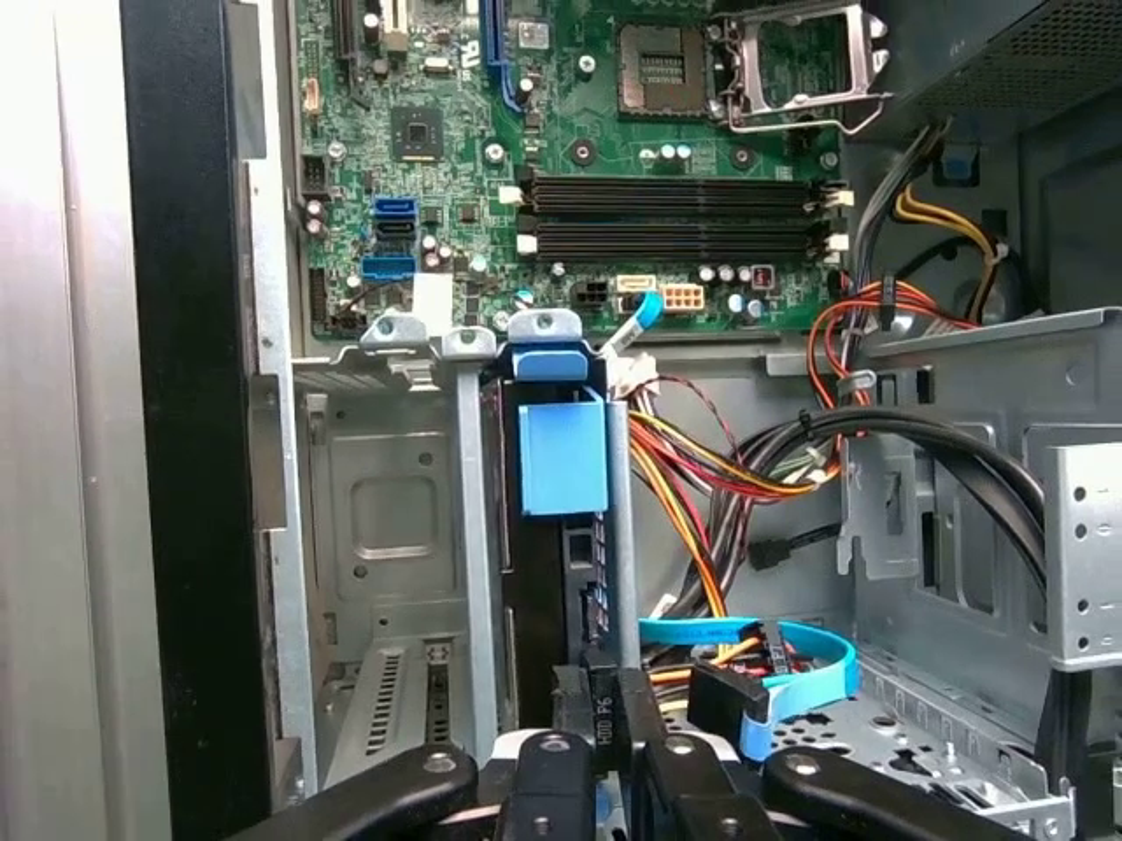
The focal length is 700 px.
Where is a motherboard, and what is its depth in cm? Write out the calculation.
Pixel: (512, 156)
Endpoints: (300, 170), (838, 164)
Size in pixels = sqrt((838 - 300)**2 + (170 - 164)**2) = 538 px
True size ~ 24.0 cm
Distance = focal length * true size / size in pixels = 700 * 24.0 / 538 = 31.2 cm
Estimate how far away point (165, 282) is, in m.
0.132
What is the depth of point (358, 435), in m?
0.304
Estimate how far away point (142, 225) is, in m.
0.132
